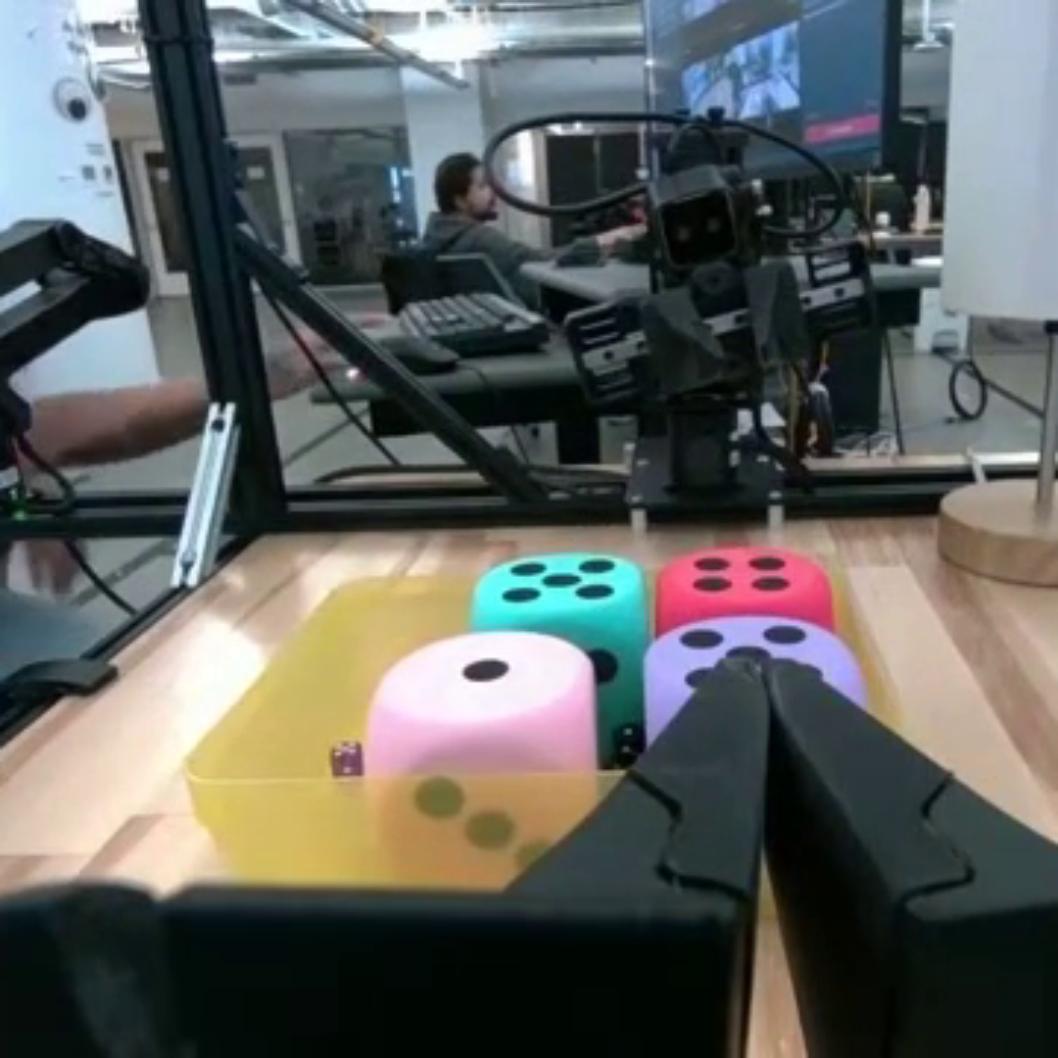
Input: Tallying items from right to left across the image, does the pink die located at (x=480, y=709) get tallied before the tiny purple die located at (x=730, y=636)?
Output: no
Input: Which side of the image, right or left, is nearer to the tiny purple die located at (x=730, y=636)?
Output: right
